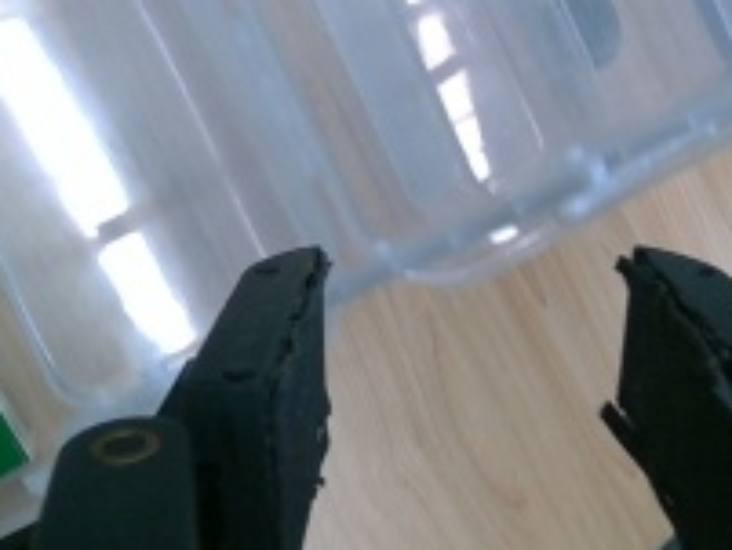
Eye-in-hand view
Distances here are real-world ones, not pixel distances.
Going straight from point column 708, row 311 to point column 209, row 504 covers 2.1 inches.
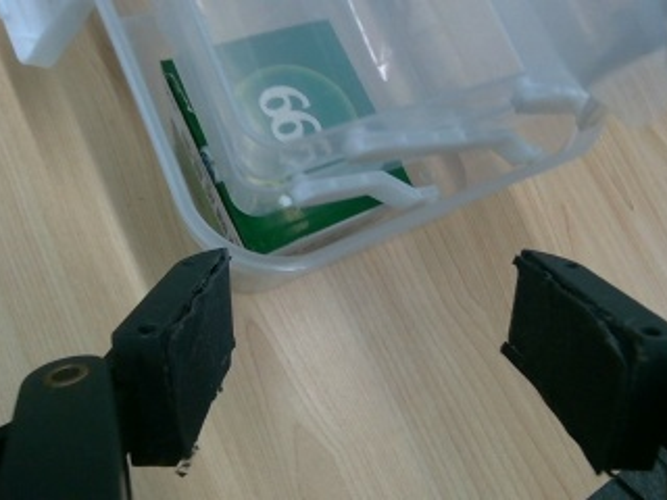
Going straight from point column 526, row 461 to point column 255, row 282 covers 7.4 inches.
